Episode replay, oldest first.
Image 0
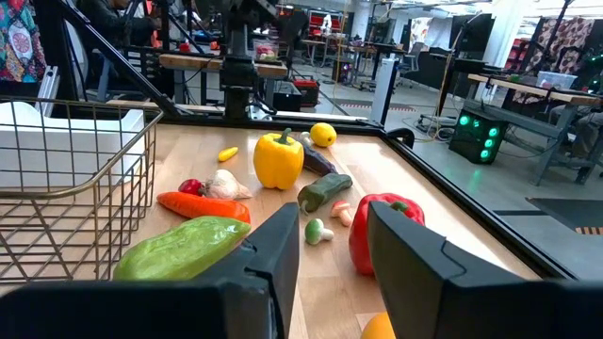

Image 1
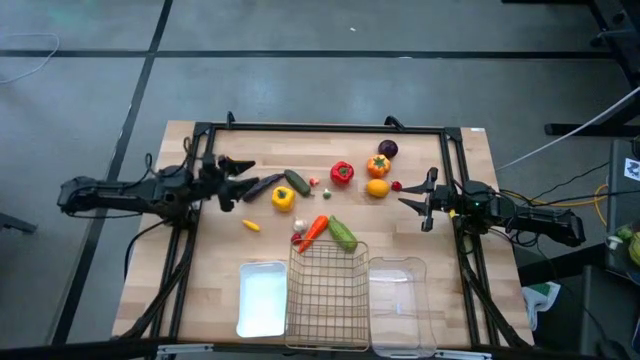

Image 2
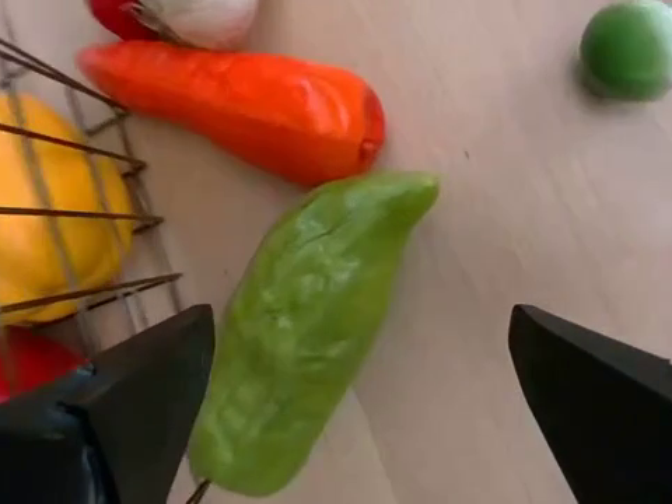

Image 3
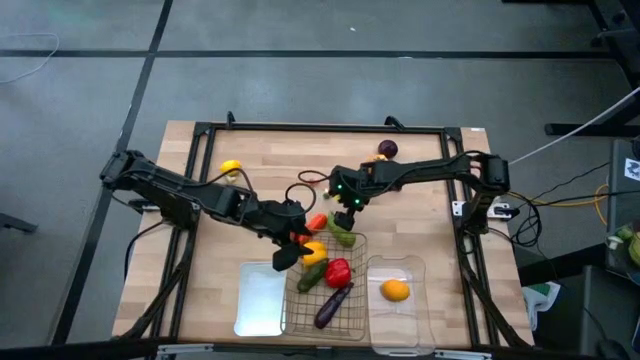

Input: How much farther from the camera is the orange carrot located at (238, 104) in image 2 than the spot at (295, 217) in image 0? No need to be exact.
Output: 6 cm.
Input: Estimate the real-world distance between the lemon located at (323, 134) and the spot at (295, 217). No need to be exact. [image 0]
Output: Roughly 58 cm.
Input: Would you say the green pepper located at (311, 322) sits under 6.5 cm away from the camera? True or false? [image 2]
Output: False.
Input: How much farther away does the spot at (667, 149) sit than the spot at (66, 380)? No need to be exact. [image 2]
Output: Roughly 8 cm.
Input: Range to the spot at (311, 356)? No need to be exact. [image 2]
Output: Roughly 14 cm.
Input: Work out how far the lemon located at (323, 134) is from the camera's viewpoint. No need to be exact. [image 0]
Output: Roughly 66 cm.
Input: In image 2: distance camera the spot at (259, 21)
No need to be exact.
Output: Roughly 18 cm.
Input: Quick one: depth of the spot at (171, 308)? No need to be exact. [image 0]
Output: Roughly 3 cm.
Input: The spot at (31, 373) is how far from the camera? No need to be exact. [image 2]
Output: Roughly 17 cm.
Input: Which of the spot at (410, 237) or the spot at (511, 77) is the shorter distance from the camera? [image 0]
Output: The spot at (410, 237).
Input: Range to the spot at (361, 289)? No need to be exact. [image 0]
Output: Roughly 29 cm.
